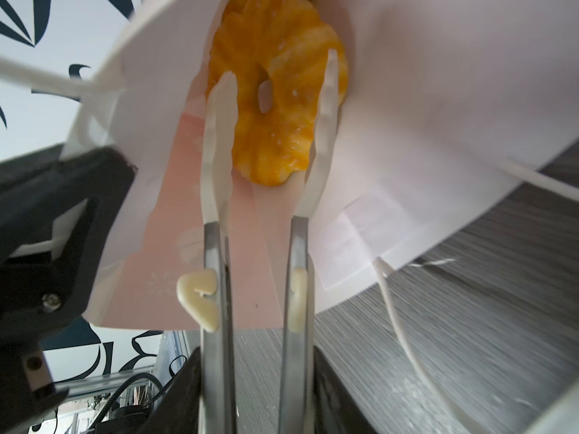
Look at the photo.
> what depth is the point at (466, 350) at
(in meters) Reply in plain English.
In camera coordinates, the point at (466, 350) has a depth of 0.132 meters.
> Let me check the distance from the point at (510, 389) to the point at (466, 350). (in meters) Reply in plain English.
From the point at (510, 389) to the point at (466, 350) it is 0.018 meters.
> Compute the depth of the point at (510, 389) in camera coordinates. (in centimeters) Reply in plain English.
The distance from the camera to the point at (510, 389) is 11.9 centimeters.
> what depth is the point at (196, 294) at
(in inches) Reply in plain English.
The point at (196, 294) is at a depth of 3.0 inches.
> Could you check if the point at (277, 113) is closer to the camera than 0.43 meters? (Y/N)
Y.
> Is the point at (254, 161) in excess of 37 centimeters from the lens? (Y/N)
N.
